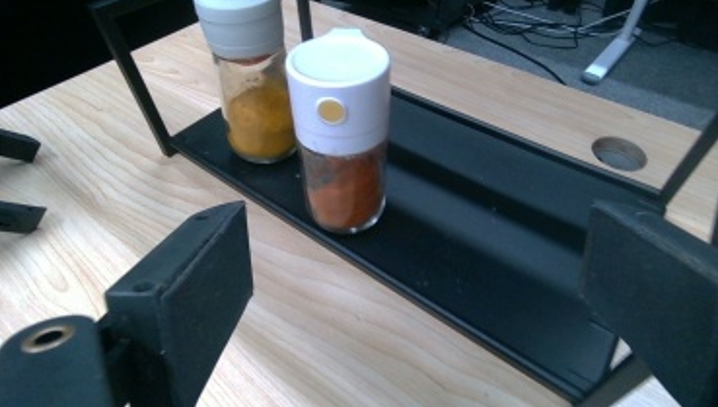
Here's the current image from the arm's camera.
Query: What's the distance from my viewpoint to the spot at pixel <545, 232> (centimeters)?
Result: 31.5
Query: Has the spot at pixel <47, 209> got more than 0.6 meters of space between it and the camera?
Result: No.
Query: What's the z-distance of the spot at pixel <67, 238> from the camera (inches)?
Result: 13.4
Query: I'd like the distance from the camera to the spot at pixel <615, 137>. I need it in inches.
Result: 16.1
